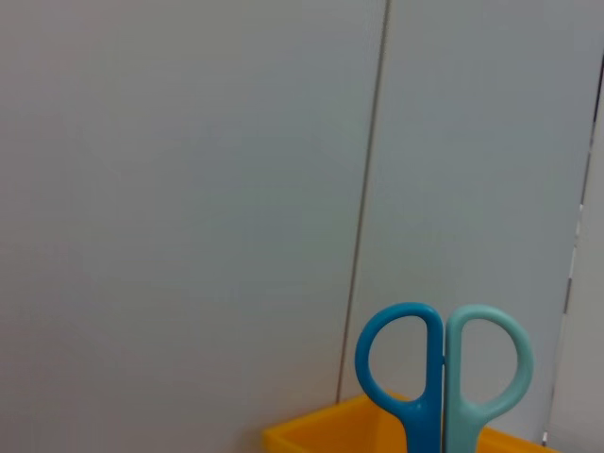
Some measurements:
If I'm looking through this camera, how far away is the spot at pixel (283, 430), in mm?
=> About 361 mm
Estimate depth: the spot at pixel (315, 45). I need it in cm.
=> About 36.2 cm
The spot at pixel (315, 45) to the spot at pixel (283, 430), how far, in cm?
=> About 24.2 cm
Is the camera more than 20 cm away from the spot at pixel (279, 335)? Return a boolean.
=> True
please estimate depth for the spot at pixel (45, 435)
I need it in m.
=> About 0.277 m
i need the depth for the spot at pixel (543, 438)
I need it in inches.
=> About 27.3 in
